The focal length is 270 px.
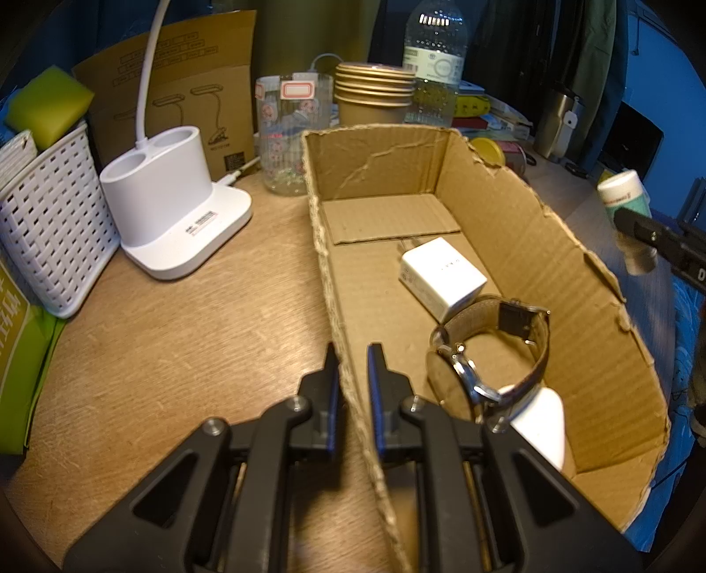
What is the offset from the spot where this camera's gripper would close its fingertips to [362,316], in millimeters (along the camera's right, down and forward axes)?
(7, -16, 19)

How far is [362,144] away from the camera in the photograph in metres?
0.189

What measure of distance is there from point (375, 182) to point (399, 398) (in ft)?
0.584

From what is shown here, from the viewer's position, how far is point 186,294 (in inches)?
5.94

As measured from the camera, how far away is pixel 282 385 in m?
0.123

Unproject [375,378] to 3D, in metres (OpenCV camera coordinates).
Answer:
(0.009, 0.035, 0.095)

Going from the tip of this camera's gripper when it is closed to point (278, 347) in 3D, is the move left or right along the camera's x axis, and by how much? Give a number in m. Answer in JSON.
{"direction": "left", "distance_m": 0.037}

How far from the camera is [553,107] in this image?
322 mm

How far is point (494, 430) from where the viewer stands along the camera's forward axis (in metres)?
0.061

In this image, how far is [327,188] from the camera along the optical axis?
208 mm

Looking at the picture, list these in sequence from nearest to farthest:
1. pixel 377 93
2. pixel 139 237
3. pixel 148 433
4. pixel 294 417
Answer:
1. pixel 294 417
2. pixel 148 433
3. pixel 139 237
4. pixel 377 93

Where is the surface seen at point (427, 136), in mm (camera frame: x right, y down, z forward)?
(62, -119, 191)

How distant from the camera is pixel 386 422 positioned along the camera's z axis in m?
0.073

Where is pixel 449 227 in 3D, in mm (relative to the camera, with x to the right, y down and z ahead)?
(77, -43, 199)

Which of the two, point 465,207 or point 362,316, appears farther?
point 465,207

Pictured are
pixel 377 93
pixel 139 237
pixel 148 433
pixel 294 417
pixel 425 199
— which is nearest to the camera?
pixel 294 417

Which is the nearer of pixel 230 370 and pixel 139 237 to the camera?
pixel 230 370

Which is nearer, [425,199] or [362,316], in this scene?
[362,316]

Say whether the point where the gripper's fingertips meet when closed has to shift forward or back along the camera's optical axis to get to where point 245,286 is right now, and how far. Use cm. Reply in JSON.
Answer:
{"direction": "forward", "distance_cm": 2.9}

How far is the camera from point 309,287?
162 millimetres

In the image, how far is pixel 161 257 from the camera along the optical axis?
0.500ft

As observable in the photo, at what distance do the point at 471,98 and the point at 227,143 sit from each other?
0.379 m

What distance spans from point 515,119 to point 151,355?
0.667 m

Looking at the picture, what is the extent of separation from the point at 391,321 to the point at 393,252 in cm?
5.3

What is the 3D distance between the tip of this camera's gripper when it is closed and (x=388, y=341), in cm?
2.2

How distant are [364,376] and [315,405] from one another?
52mm

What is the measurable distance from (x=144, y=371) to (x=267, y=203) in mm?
160
